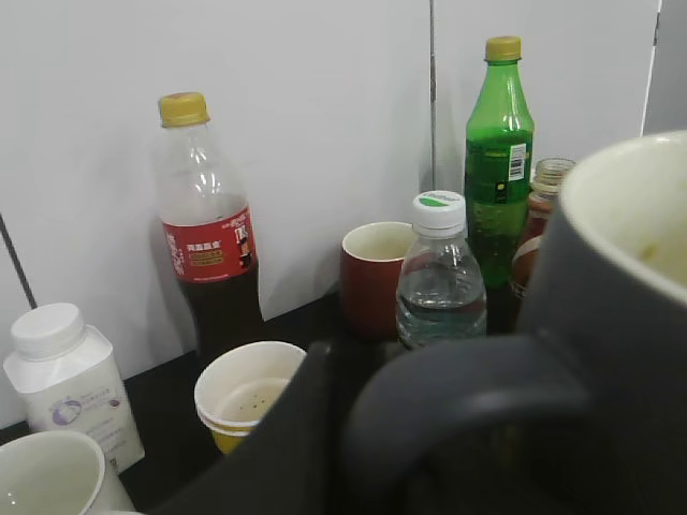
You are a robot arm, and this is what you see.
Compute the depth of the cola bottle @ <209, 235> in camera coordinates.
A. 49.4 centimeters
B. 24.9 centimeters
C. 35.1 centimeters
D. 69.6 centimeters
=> C.
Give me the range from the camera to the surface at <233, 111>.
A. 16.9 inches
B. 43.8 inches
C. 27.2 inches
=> A.
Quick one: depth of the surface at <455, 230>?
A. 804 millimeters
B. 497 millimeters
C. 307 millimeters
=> C.
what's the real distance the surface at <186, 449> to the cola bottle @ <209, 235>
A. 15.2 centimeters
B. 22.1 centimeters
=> A.
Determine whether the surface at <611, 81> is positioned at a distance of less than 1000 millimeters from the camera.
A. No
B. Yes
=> B.
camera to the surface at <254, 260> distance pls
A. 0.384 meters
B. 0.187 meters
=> A.
